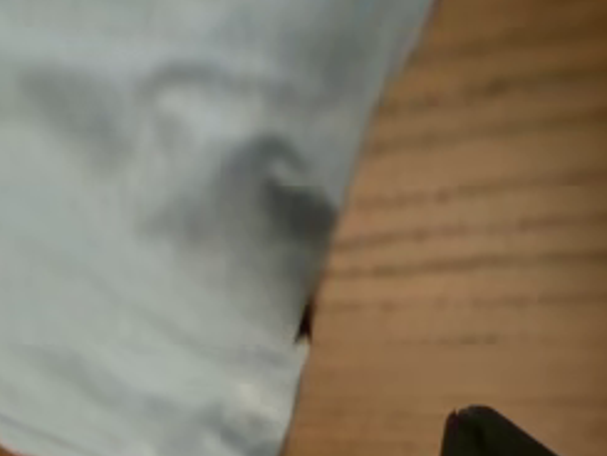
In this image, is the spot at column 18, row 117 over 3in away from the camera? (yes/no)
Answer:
yes
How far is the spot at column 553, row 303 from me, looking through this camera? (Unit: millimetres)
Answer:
approx. 175mm
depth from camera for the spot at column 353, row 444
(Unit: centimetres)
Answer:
approx. 21.0cm
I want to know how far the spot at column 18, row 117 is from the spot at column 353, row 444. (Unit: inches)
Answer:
approx. 4.5in
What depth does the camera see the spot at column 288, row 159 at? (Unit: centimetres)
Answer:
approx. 17.0cm
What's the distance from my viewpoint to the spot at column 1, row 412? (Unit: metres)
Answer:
approx. 0.237m
